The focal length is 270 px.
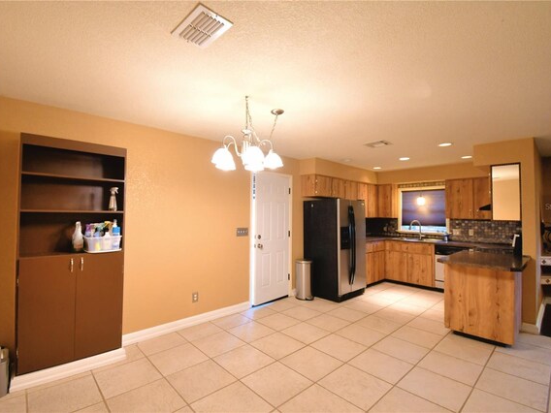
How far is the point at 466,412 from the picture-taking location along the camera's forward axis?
203cm

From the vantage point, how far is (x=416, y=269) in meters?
5.48

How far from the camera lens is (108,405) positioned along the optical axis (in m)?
2.05

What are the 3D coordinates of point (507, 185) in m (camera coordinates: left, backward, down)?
(-3.07, -3.71, -0.28)

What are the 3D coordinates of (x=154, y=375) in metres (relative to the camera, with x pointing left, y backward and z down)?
(1.08, -2.44, 1.52)

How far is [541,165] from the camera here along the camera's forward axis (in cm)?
473

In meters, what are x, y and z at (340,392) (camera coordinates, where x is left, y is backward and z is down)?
(-0.52, -2.26, 1.52)

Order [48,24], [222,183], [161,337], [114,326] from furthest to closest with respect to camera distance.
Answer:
[222,183], [161,337], [114,326], [48,24]

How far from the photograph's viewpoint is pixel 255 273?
14.2 feet

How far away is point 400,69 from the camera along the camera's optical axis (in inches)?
76.0

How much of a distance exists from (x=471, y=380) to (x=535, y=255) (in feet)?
6.96

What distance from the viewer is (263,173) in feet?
14.5

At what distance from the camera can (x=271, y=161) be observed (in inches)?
92.6

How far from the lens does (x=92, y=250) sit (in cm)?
258

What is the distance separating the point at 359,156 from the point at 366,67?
3.03 metres

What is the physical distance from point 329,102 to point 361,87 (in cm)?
35

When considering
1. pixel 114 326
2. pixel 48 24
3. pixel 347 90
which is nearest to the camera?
pixel 48 24

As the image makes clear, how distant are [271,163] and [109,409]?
2255 mm

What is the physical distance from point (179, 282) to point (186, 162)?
5.04ft

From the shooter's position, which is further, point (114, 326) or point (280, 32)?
point (114, 326)

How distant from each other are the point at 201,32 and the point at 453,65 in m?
1.65

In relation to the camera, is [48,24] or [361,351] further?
[361,351]
